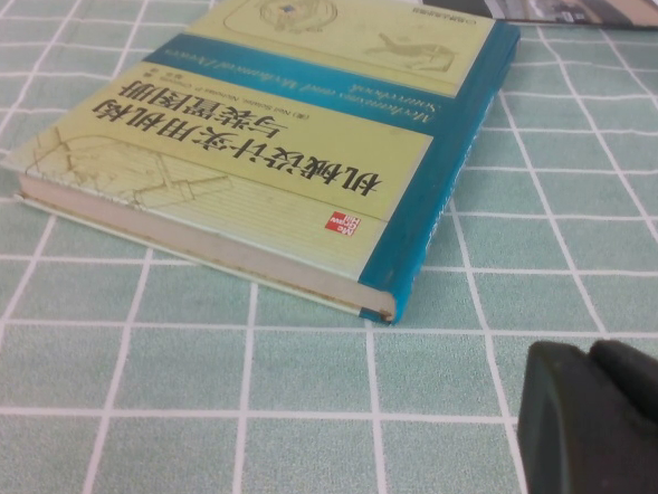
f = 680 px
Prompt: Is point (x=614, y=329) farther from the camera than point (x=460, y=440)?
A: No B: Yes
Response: B: Yes

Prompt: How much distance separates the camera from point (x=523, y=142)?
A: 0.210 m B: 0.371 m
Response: B: 0.371 m

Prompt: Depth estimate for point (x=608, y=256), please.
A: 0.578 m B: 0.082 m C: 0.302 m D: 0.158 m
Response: C: 0.302 m

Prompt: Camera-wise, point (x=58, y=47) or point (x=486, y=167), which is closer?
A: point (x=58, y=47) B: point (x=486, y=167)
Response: B: point (x=486, y=167)

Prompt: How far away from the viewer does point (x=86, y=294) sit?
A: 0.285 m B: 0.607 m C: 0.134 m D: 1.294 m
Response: A: 0.285 m

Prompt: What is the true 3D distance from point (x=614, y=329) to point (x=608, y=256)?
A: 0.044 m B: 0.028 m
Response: A: 0.044 m

